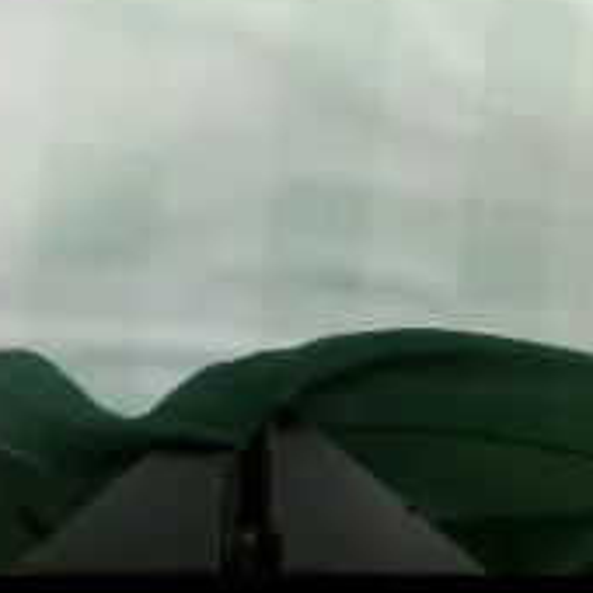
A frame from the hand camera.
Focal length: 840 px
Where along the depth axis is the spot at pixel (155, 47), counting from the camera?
10.8in

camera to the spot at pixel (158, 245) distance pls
10.9in

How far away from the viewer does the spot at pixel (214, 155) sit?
11.1in

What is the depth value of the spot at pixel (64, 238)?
10.5in

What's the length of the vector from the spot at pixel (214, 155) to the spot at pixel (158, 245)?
1.4in

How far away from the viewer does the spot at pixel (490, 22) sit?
12.3in

